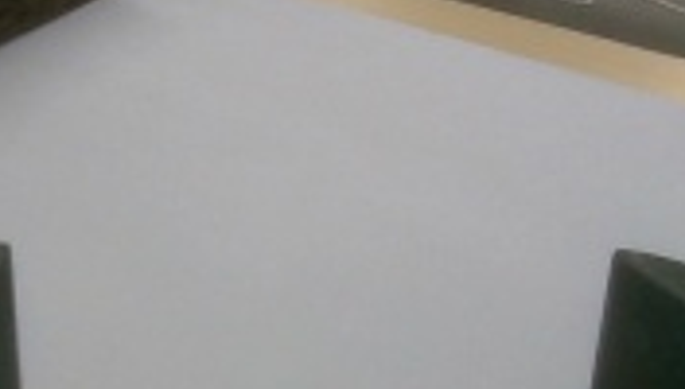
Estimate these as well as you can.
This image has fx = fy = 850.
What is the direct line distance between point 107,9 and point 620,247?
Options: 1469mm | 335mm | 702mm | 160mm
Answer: 335mm
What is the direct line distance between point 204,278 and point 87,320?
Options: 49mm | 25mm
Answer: 49mm
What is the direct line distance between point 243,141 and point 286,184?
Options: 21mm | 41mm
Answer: 41mm
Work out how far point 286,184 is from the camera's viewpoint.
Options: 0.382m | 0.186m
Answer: 0.382m
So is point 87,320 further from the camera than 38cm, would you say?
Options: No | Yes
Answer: No
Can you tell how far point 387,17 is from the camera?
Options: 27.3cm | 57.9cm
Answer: 57.9cm
